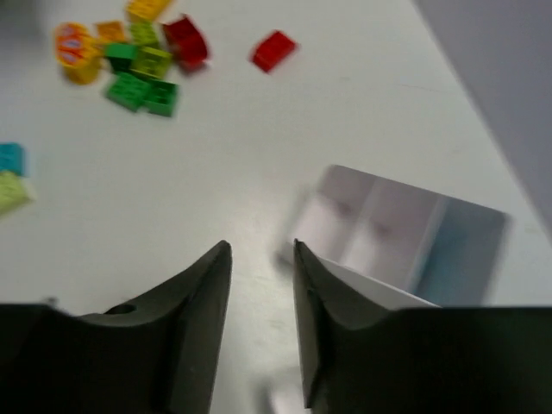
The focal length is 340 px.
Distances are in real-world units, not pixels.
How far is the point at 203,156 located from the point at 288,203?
4.39 inches

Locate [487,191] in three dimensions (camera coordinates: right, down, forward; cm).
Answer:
(27.0, -2.6, 42.7)

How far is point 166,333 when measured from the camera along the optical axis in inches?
2.39

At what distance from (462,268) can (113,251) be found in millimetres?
330

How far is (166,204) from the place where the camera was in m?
0.37

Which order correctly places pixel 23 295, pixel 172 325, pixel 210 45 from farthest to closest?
pixel 210 45 → pixel 23 295 → pixel 172 325

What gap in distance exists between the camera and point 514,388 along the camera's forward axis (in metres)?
0.03

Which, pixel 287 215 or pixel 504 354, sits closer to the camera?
pixel 504 354

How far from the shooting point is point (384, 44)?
18.92 inches

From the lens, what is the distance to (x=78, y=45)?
378mm

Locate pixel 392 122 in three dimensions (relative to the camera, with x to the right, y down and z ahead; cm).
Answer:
(15.1, -11.7, 44.0)

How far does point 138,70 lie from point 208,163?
0.14m

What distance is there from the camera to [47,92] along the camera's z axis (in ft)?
1.28

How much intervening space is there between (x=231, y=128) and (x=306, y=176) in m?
0.11

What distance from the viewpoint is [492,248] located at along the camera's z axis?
261 mm

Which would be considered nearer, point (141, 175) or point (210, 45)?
point (141, 175)

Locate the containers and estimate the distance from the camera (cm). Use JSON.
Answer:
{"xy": [461, 250], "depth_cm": 29.8}

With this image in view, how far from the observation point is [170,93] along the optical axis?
394 millimetres
